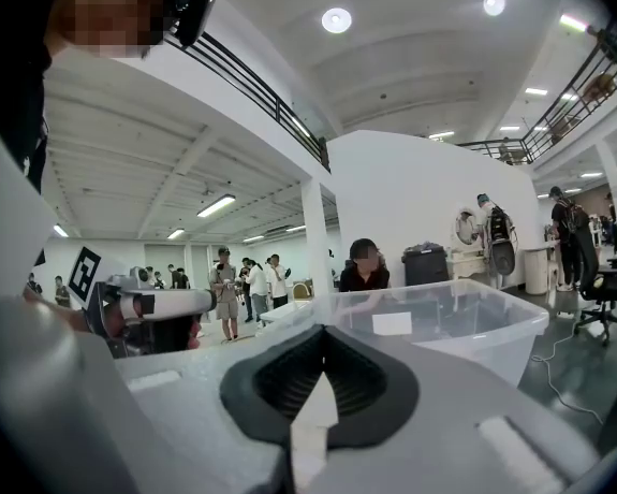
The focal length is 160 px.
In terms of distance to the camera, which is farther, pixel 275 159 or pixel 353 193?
pixel 353 193

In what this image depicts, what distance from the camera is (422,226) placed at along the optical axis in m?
2.353

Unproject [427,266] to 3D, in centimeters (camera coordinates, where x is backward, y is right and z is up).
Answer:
(-174.0, 150.5, -25.6)

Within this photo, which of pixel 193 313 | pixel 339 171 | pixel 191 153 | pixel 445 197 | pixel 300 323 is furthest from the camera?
pixel 339 171

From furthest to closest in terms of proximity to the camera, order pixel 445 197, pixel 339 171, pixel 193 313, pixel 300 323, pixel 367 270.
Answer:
1. pixel 339 171
2. pixel 445 197
3. pixel 367 270
4. pixel 300 323
5. pixel 193 313

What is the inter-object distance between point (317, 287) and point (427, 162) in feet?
9.676

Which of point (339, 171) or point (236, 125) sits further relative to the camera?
point (339, 171)

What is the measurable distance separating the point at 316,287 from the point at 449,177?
2.984m

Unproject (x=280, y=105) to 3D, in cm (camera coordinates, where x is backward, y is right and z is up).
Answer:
(-220.9, -51.4, 235.6)

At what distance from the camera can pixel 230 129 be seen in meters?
1.271

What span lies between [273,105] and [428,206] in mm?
3042

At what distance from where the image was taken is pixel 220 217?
4078 millimetres

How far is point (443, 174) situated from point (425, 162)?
15.69 inches

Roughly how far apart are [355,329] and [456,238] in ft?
8.908

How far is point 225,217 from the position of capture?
408.0 centimetres

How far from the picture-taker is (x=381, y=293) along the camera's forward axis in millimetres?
594

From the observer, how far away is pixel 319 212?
240.7 centimetres

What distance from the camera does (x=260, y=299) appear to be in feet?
11.570

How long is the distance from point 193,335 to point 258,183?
9.990ft

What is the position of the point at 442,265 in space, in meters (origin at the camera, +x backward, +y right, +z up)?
(-1.660, 1.692, -0.243)

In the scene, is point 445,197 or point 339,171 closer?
point 445,197

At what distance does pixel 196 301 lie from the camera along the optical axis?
0.146 metres

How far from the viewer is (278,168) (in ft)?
8.112
